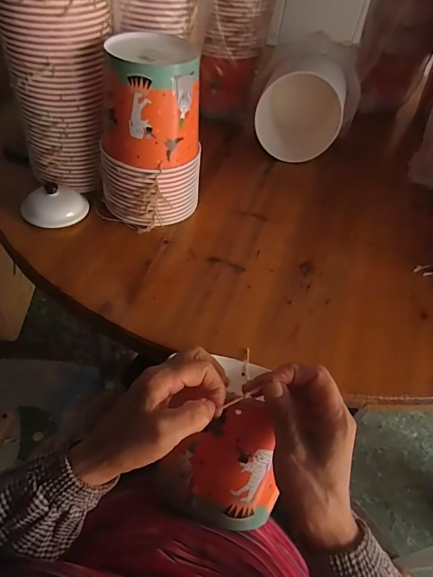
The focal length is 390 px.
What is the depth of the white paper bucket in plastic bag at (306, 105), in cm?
81.0
